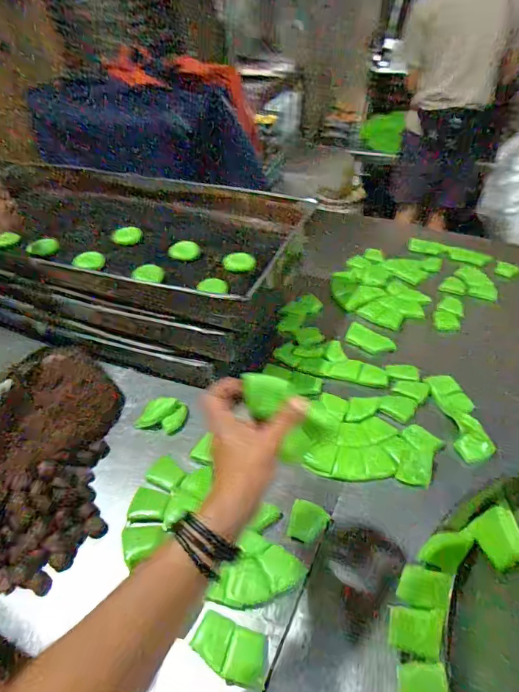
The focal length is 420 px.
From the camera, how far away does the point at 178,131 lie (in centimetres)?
219.0

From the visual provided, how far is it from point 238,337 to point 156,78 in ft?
6.388

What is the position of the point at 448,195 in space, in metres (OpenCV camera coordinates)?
(0.948, -0.756, 2.121)

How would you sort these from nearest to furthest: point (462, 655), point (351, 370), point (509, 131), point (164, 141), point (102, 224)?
1. point (462, 655)
2. point (351, 370)
3. point (102, 224)
4. point (509, 131)
5. point (164, 141)

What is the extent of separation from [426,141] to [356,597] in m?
1.976

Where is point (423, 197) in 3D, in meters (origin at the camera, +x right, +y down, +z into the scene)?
(0.839, -0.760, 2.152)

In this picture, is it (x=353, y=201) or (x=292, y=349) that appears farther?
(x=353, y=201)

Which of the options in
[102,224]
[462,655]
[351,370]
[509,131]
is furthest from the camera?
[509,131]

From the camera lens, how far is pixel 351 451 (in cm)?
63.9

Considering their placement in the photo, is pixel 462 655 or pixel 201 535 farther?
pixel 462 655

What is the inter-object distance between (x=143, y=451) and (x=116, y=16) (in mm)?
2238

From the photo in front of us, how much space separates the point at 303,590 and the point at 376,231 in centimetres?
217.2

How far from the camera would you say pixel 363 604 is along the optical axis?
0.485 meters

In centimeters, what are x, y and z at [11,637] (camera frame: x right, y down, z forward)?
(-28.5, 33.5, 48.4)

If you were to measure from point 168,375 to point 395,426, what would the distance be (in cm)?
40.9

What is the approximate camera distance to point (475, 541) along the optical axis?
0.437 meters

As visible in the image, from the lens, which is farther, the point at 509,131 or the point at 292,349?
the point at 509,131

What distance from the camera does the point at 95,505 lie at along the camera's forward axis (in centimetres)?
58.4

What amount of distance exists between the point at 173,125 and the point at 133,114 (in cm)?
23.6

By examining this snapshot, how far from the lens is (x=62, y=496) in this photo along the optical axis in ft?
1.913

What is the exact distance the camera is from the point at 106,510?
0.580 metres

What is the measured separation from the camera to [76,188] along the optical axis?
2.898ft

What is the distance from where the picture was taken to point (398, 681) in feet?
1.416
